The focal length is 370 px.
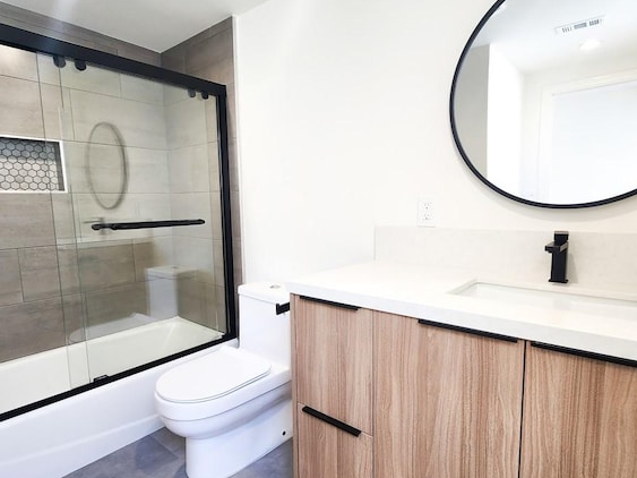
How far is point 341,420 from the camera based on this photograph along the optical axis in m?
1.14

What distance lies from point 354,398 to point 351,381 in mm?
52

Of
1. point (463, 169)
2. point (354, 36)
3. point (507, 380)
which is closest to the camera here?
point (507, 380)

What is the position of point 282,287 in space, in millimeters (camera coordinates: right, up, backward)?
(-178, -241, -1848)

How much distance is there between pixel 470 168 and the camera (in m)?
1.34

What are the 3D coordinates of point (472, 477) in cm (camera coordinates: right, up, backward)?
(38, -58, -88)

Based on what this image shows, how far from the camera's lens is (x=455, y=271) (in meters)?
1.33

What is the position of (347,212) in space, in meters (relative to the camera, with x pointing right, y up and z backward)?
(0.14, 0.13, -1.74)

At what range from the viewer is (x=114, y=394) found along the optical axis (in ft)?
5.93

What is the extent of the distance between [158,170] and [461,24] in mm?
1970

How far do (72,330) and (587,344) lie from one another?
8.11ft

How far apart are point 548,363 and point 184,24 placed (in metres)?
2.51

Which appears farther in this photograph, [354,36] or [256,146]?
[256,146]

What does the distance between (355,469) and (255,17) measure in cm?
220

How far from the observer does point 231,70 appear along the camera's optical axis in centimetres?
221

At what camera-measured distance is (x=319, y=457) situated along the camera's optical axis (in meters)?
1.21

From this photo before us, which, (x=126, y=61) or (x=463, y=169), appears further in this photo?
(x=126, y=61)

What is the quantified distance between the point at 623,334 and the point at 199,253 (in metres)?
2.23

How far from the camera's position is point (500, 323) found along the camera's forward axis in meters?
0.80

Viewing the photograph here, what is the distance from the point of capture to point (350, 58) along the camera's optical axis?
65.3 inches

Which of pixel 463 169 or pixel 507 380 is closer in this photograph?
pixel 507 380

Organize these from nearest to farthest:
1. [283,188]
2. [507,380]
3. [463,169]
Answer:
[507,380] → [463,169] → [283,188]

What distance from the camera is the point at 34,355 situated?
213 cm
